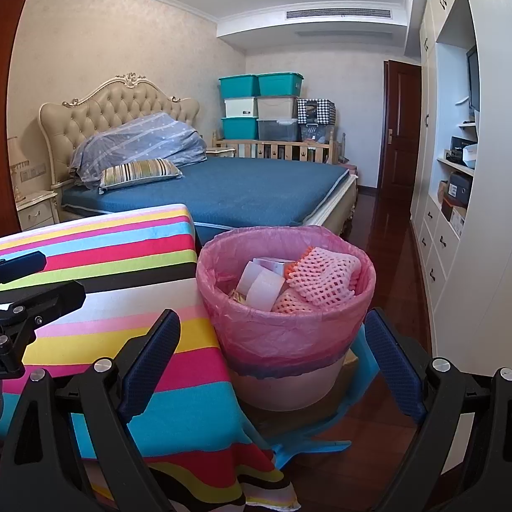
What's the camera depth reading for the pink plastic bag at [262, 344]? (in centimeters) Digits only.
Answer:
23.3
For the pink plastic bag at [262, 344], is its width over 8 centimetres?
Answer:
yes
Not the pixel distance, the real one: how far is the tufted beige headboard at [128, 97] from the pink plastic bag at [262, 344]? (in centimeters) Digits only.
Answer:
272.8
